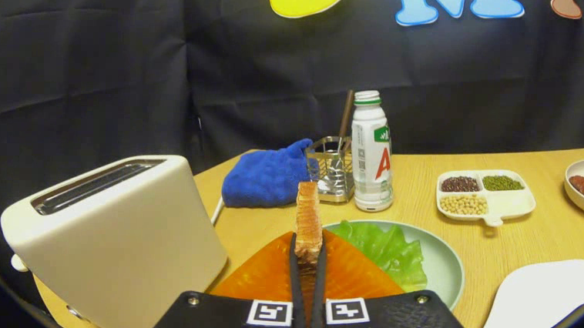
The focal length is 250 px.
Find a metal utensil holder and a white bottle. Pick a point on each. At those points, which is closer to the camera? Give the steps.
Metal utensil holder: at (328, 152), depth ≈ 41.8 cm
White bottle: at (369, 127), depth ≈ 34.4 cm
Compare the depths: 34.4 < 41.8
Answer: white bottle
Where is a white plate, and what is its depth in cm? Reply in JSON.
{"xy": [441, 260], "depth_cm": 20.3}
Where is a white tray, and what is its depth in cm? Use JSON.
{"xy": [509, 202], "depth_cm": 27.9}
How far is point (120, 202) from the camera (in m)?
0.146
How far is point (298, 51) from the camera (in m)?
0.737
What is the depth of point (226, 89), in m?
0.918
